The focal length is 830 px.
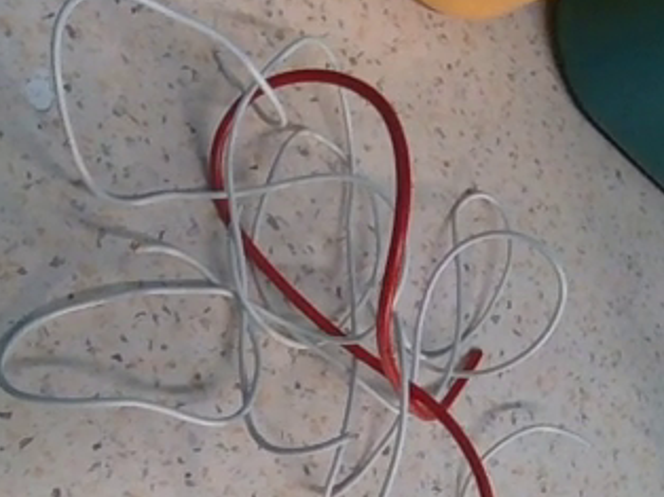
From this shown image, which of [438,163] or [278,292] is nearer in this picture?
[278,292]

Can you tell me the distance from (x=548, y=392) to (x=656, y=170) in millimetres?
117

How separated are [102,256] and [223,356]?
0.041 meters

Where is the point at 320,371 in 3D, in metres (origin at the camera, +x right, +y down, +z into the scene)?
(-0.003, 0.035, 0.232)

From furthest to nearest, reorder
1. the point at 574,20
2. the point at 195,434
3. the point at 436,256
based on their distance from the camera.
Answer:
the point at 574,20 > the point at 436,256 > the point at 195,434

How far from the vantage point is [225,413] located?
206 millimetres

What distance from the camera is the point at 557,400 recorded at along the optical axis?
304mm

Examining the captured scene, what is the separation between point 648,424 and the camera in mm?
341

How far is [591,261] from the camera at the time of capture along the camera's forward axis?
0.337 metres

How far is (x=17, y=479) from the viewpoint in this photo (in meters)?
0.166

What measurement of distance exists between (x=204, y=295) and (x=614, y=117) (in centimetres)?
20.2

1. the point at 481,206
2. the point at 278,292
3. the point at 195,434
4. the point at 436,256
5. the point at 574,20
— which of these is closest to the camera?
the point at 195,434

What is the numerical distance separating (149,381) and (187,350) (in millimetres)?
14

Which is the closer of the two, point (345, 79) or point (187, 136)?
point (187, 136)

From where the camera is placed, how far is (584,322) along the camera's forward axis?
325 millimetres

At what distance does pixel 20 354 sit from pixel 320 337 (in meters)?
0.081

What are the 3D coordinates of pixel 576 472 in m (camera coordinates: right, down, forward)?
(0.086, 0.080, 0.303)

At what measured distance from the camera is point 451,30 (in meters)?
0.307

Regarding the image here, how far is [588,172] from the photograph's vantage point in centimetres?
34.9

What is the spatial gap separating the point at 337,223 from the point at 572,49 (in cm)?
14.2

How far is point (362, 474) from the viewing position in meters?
0.234

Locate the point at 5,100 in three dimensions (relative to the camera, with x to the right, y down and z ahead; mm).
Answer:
(-75, -34, 185)

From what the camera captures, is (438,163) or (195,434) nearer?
(195,434)
